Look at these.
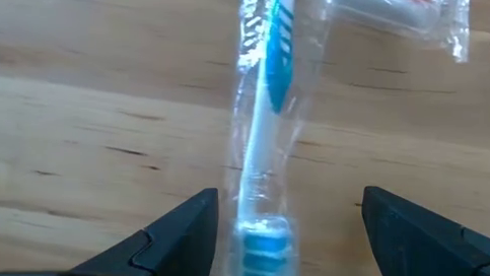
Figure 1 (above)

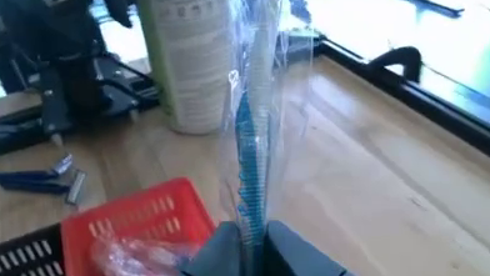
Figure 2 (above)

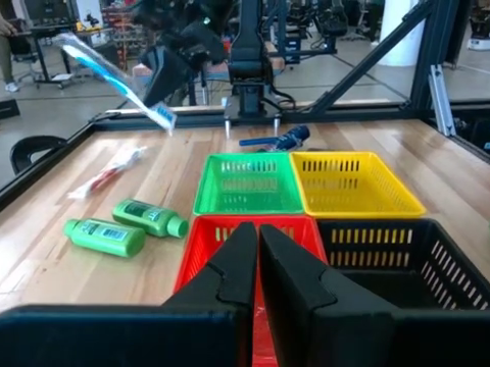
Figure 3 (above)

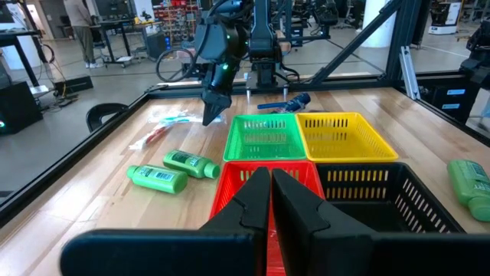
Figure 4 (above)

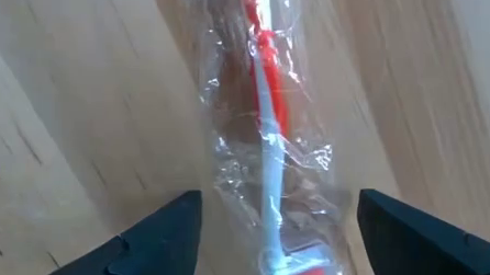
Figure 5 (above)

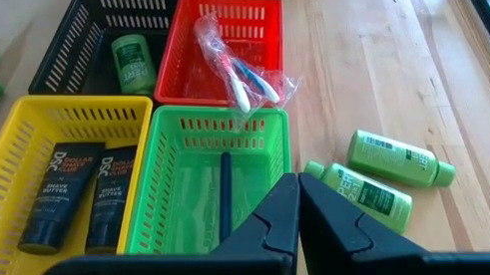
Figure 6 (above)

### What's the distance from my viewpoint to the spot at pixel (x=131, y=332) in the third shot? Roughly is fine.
34 mm.

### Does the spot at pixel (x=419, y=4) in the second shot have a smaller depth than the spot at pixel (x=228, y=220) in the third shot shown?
No.

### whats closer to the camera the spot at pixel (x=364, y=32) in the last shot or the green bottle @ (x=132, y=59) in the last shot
The green bottle @ (x=132, y=59) in the last shot.

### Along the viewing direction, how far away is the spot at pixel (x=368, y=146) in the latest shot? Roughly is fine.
297 mm.

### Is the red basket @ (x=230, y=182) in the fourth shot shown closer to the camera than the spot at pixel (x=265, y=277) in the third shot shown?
No.

